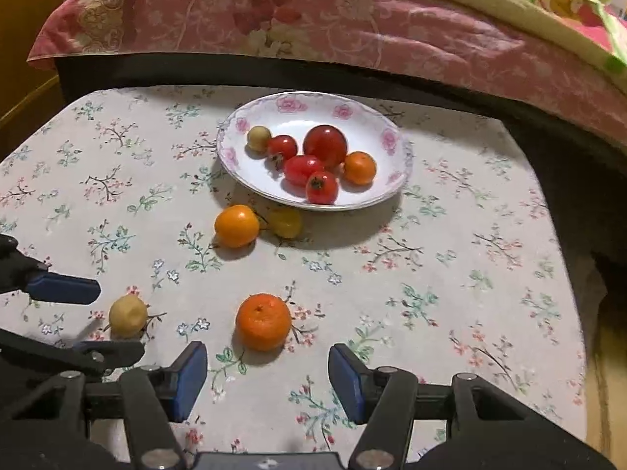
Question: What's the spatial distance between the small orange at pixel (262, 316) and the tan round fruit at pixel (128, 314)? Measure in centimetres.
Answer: Best guess: 9.0 centimetres.

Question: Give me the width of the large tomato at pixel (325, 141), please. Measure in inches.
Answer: Something like 1.6 inches.

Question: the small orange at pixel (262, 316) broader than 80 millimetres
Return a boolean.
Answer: false

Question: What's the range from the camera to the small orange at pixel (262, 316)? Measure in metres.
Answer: 0.226 metres from the camera.

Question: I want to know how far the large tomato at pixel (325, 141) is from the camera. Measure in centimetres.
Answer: The depth is 31.3 centimetres.

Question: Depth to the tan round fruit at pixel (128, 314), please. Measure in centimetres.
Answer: Maybe 23.1 centimetres.

